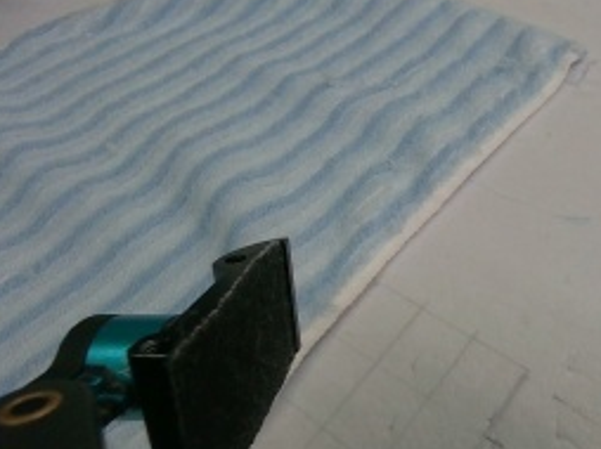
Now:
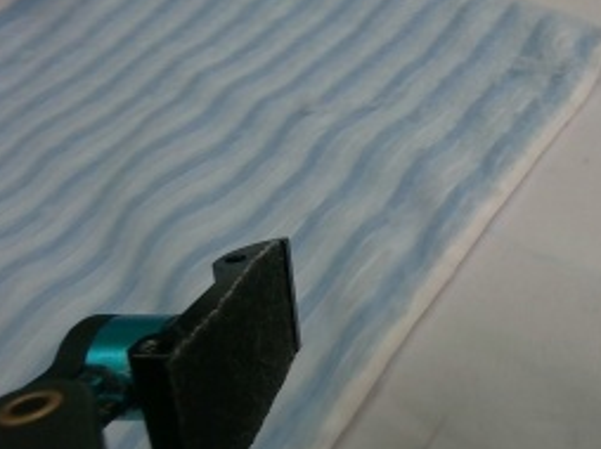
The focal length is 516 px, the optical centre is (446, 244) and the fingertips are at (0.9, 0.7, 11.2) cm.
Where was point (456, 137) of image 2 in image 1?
[449, 113]
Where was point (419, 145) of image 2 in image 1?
[419, 114]
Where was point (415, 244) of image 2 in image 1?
[411, 184]
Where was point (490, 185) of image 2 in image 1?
[474, 147]
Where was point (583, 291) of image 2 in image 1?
[540, 223]
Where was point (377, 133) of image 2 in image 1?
[385, 104]
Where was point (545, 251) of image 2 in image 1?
[513, 195]
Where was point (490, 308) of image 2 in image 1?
[468, 231]
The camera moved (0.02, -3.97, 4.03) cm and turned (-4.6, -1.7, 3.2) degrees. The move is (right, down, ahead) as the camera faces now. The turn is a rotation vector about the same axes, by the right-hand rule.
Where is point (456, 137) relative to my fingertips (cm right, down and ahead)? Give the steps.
Same point in image 1: (449, 113)
Lens distortion: small
Without the rotation = (449, 113) rotated by (4.6, 1.7, -3.2) degrees = (456, 67)
Parallax in y = 67 − 137 = -70 px
Pixels from centre = 67 − 244 = -177 px
Depth = (focal length × move down − pixels from centre × move ahead) / parallax = (516 × (-3.97) − (-177) × 4.03) / (-70) = (-2048.52 − (-713.31)) / (-70) = -1335.21 / (-70) = 19.1 cm
Right of the camera = (x − centre x) × depth / focal length = (456 − 446) × 19.1 / 516 = 0.4 cm
Down from the camera = (y − centre y) × depth / focal length = (137 − 244) × 19.1 / 516 = -4.0 cm
Offset = (right, down, depth) − fingertips = (0.4, -4.0, 19.1) − (0.9, 0.7, 11.2) = (-0.5, -4.7, 7.9) cm
Between the fingers? no
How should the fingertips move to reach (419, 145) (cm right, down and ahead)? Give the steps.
Same point in image 1: (419, 114)
Lens distortion: small
Without the rotation = (419, 114) rotated by (4.6, 1.7, -3.2) degrees = (425, 70)
Parallax in y = 70 − 145 = -75 px
Pixels from centre = 70 − 244 = -174 px
Depth = (focal length × move down − pixels from centre × move ahead) / parallax = (516 × (-3.97) − (-174) × 4.03) / (-75) = (-2048.52 − (-701.22)) / (-75) = -1347.3 / (-75) = 18.0 cm
Right of the camera = (x − centre x) × depth / focal length = (419 − 446) × 18.0 / 516 = -0.9 cm
Down from the camera = (y − centre y) × depth / focal length = (145 − 244) × 18.0 / 516 = -3.5 cm
Offset = (right, down, depth) − fingertips = (-0.9, -3.5, 18.0) − (0.9, 0.7, 11.2) = (-1.8, -4.2, 6.8) cm
Between the fingers? no
